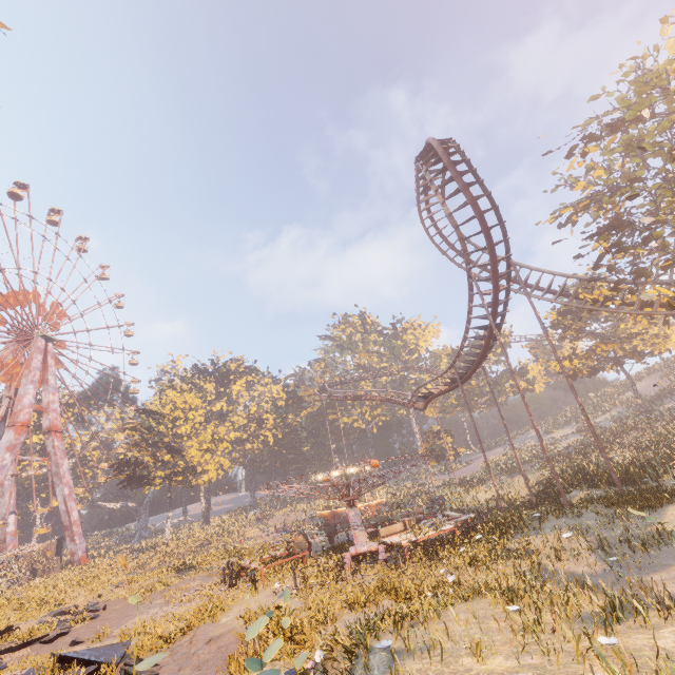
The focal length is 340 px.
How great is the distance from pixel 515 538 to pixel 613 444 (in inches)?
1023

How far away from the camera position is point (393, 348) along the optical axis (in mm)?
73062

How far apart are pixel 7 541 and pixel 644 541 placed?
57.6 meters

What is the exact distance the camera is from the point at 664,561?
26.0 feet

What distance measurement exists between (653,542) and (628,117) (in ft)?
66.0

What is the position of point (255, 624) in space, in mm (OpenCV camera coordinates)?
(-1370, 4817, 5656)

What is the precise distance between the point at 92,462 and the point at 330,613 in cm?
7236

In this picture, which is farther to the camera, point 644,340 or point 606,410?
point 606,410

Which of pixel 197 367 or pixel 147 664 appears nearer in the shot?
pixel 147 664

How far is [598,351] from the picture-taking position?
105 ft

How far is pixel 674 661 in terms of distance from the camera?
3689 mm

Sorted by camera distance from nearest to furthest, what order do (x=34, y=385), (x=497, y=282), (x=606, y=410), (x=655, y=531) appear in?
(x=655, y=531) < (x=497, y=282) < (x=34, y=385) < (x=606, y=410)

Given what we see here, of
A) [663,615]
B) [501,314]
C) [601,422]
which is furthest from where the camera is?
[601,422]

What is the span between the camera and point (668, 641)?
4.35 metres

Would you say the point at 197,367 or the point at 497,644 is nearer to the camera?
the point at 497,644

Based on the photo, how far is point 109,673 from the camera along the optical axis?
29.2 feet

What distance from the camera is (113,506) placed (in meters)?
76.3

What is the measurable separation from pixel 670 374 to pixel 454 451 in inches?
1229

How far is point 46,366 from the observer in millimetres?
41719

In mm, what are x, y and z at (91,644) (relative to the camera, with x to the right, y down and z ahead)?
(-8802, 10988, 12062)

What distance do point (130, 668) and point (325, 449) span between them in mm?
72365

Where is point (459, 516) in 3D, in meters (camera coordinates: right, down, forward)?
(6.43, 9.44, 17.81)

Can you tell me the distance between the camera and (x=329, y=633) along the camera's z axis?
8.23 m
